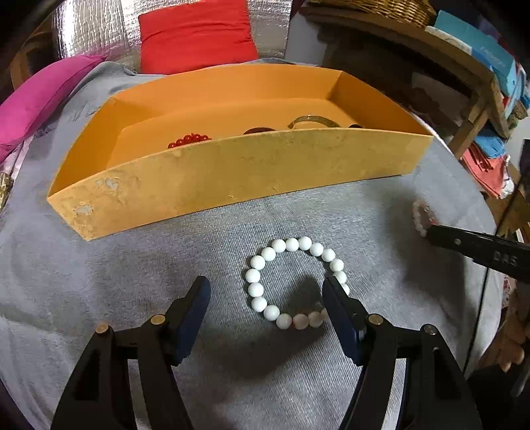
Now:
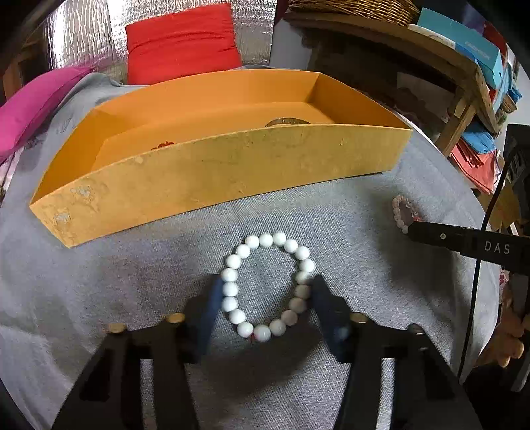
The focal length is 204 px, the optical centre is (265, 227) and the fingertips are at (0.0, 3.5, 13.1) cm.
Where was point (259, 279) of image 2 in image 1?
[293, 277]
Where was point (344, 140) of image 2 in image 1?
[374, 145]
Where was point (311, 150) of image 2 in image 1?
[345, 152]
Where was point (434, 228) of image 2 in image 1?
[449, 232]
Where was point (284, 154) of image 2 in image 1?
[320, 155]
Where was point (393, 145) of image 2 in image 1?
[415, 151]
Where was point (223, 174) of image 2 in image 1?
[261, 171]
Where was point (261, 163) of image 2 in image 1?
[298, 163]
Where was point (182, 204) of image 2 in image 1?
[215, 199]
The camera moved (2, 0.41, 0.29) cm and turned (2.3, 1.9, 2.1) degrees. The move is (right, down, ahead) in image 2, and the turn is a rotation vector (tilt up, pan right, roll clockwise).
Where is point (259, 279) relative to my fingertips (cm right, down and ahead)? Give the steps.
Match in image 1: (293, 277)
Lens distortion: small
With the camera's turn undone = (293, 277) rotated by (-2.3, -1.9, -2.1) degrees = (288, 285)
Disparity in x = 288 - 259 = 29 px
Pixels from centre = 288 - 265 = 23 px
Depth = (focal length × move right - pixels from centre × move ahead) / disparity = (204 × 2 - 23 × 0.29) / 29 = (408 - 6.67) / 29 = 401.33 / 29 = 13.8 cm
Right of the camera = (x - centre x) × depth / focal length = (259 - 265) × 13.8 / 204 = -0.4 cm
Down from the camera = (y - centre y) × depth / focal length = (279 - 227) × 13.8 / 204 = 3.5 cm
From the fingertips = (right, down, depth) - fingertips = (-0.4, 3.5, 13.8) - (0.0, 3.5, 13.1) = (-0.4, 0.0, 0.7) cm
Between the fingers? maybe
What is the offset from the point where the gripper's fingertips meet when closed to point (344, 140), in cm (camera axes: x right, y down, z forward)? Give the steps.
Match in image 1: (374, 145)
Lens distortion: too large to triangulate
Depth ≈ 14.3 cm
Right of the camera ≈ 6.3 cm
Down from the camera ≈ -6.9 cm
From the fingertips = (right, down, depth) - fingertips = (6.3, -6.9, 14.3) - (0.0, 3.5, 13.1) = (6.3, -10.4, 1.2) cm
Between the fingers? no
